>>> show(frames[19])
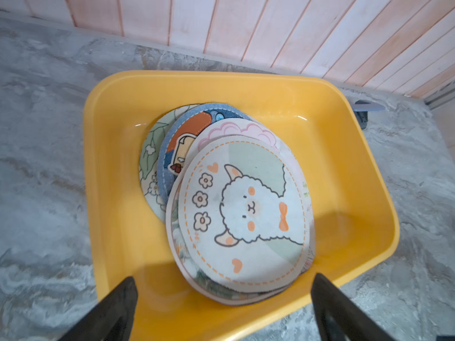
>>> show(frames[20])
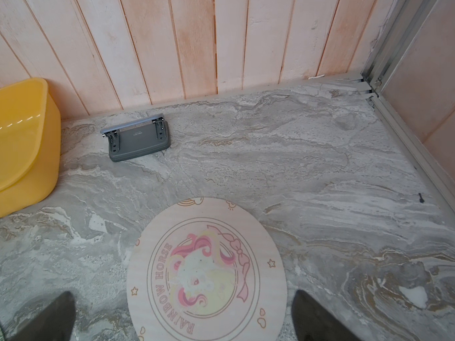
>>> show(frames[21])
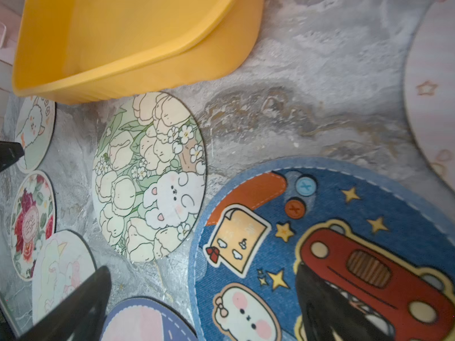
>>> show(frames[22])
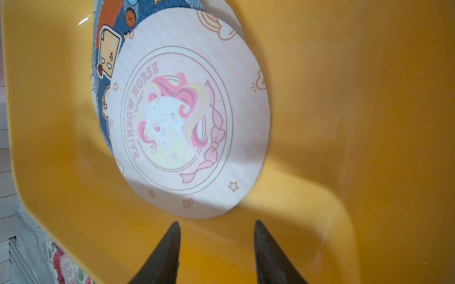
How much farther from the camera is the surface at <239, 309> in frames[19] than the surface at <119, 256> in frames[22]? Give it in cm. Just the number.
4.7

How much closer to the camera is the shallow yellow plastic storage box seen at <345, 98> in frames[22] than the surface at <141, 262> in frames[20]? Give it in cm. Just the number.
15.8

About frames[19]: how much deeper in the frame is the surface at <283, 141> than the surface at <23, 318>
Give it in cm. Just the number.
15.6

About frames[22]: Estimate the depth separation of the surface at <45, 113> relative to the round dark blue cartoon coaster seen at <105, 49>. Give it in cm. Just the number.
2.6

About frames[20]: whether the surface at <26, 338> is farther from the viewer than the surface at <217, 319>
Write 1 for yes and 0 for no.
0

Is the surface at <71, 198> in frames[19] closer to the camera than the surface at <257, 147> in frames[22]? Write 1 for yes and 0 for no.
0

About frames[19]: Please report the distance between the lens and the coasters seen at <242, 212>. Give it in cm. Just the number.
23.5

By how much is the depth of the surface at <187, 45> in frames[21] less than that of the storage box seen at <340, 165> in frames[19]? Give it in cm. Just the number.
18.9

